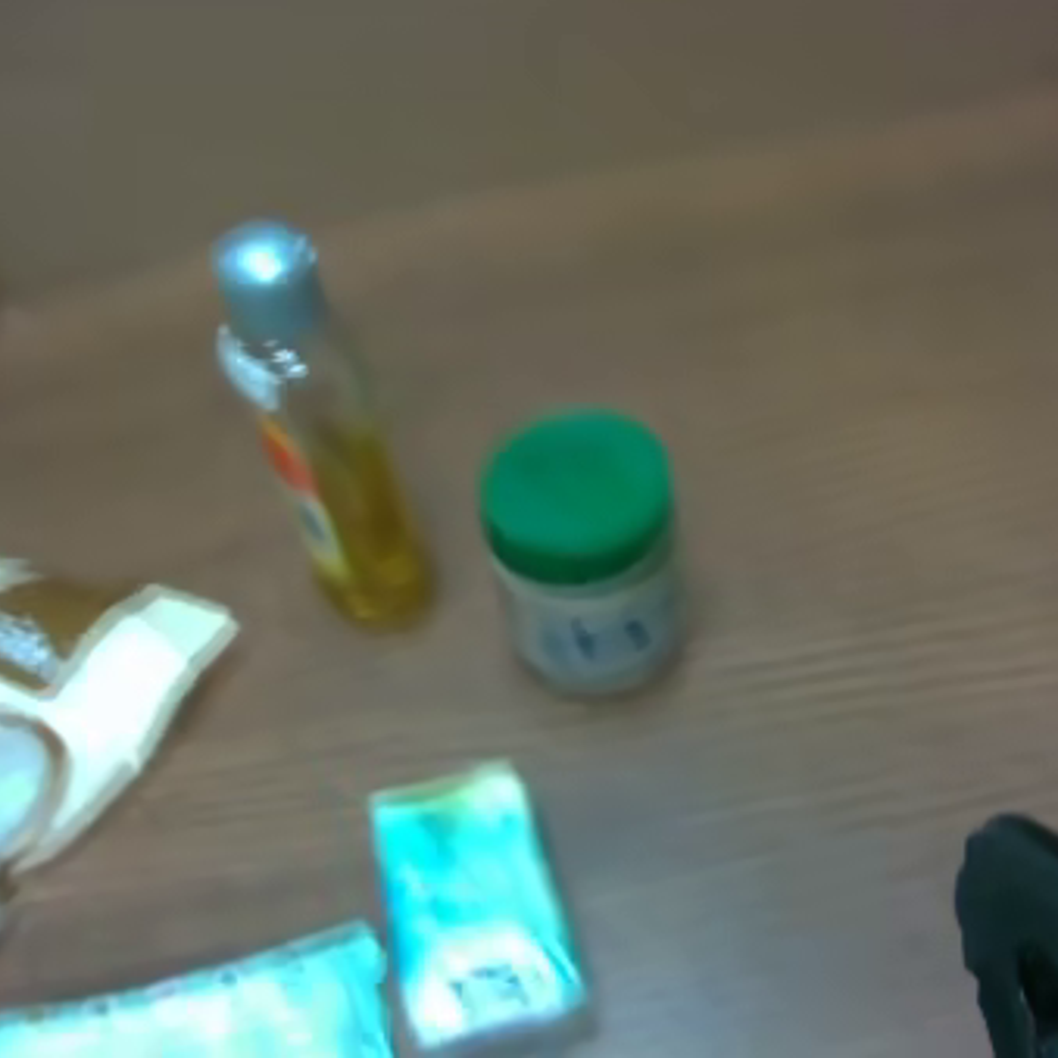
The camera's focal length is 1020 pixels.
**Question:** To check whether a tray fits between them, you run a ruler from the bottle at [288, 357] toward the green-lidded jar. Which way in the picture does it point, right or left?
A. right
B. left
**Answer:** A. right

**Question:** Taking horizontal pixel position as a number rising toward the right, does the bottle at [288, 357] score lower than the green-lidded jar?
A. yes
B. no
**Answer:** A. yes

